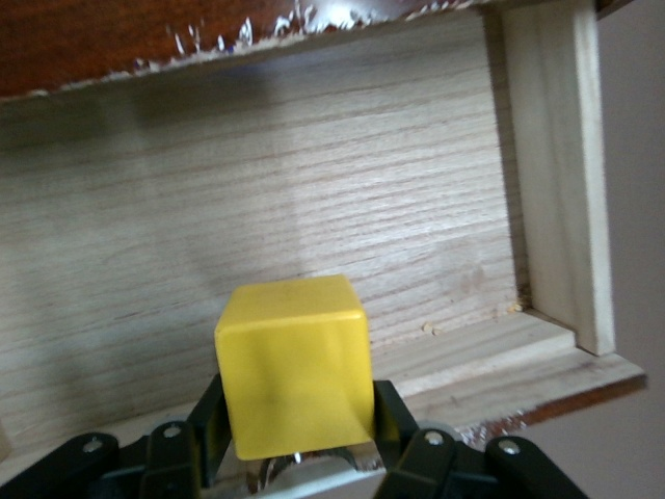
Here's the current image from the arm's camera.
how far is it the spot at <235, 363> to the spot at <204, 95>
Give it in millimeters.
130 mm
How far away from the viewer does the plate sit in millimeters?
no plate visible
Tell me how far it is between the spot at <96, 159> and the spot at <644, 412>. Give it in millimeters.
388 mm
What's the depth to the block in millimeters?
126 mm
